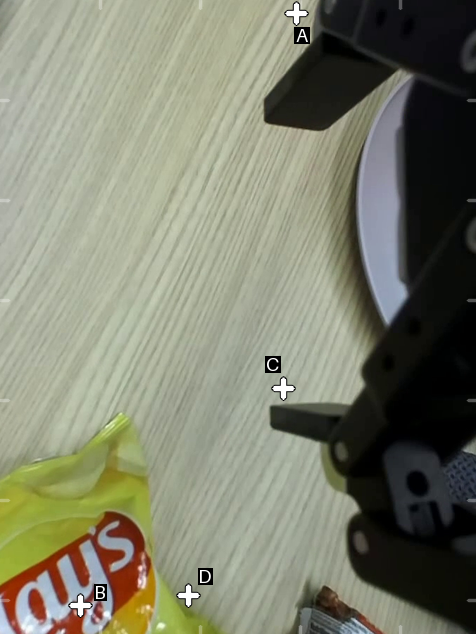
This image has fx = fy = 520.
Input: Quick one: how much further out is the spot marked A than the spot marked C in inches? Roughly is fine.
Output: 2 inches.
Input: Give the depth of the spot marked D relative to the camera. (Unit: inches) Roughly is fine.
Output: 9 inches.
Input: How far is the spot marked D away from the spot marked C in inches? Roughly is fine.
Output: 4 inches.
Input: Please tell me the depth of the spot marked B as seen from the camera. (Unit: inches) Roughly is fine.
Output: 6 inches.
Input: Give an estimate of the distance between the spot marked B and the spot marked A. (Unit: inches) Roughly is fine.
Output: 13 inches.
